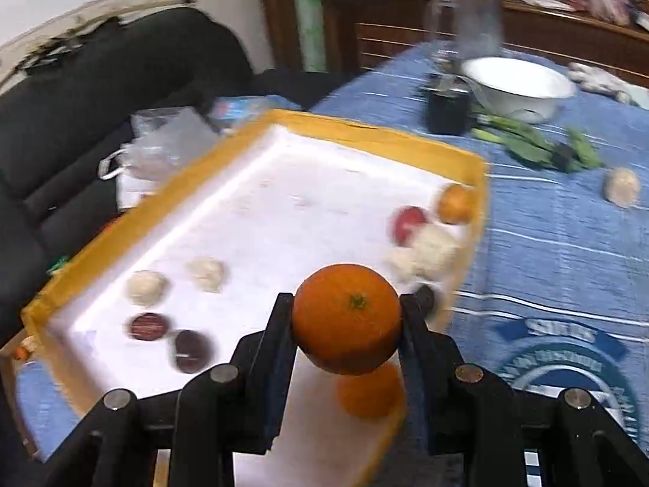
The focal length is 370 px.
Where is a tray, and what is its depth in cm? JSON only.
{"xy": [298, 194], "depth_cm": 32.9}
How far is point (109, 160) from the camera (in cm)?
76.6
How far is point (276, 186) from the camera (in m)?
0.338
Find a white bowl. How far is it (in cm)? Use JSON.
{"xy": [510, 80], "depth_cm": 46.4}
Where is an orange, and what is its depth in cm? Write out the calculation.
Location: (345, 320)
Edge pixels: (291, 319), (400, 319)
Size in pixels = 400 - 291 = 109 px
Real size: about 3.1 cm
Depth = focal length * real size / size in pixels = 370 * 3.1 / 109 = 10.5 cm
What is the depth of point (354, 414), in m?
0.165
